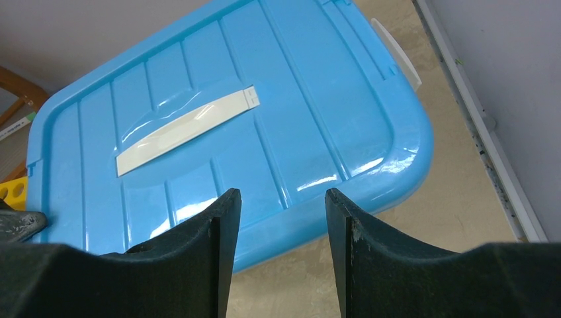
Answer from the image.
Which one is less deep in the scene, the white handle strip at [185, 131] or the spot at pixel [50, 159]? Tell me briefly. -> It looks like the white handle strip at [185, 131] is nearer.
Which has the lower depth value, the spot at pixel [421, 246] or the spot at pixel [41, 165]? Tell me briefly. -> The spot at pixel [421, 246] is in front.
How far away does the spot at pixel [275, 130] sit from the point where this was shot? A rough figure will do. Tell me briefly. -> Maybe 8 in.
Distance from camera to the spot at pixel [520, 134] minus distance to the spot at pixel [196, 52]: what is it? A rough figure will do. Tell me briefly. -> The spot at pixel [520, 134] is 3 in farther back.
